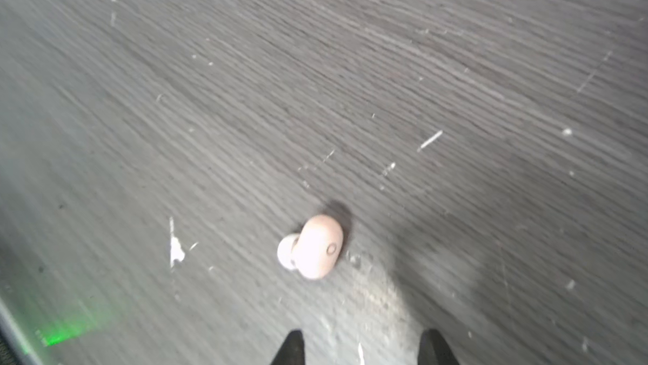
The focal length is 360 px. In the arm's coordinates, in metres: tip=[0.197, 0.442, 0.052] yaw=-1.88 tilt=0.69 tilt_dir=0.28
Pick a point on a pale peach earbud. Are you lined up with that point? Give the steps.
Pale peach earbud: at (316, 245)
Going straight down, the gripper lands at: (406, 302)
Offset right in the picture: about -0.028 m
Offset up in the picture: about 0.019 m
Picture right, in the arm's axes = (cos(yaw), sin(yaw)) = (cos(-1.88), sin(-1.88)) = (-0.304, -0.953)
Picture up, in the arm's axes = (-sin(yaw), cos(yaw)) = (0.953, -0.304)
Move = offset right * picture right + offset up * picture up = -0.028 * (-0.304, -0.953) + 0.019 * (0.953, -0.304) = (0.027, 0.021) m
Target = tip + move = (0.197, 0.442) + (0.027, 0.021) = (0.224, 0.463) m
Length of the move = sqrt(0.027^2 + 0.021^2) = 0.034 m
Lined up (within 0.02 m)? 0.034 >= 0.02, so no
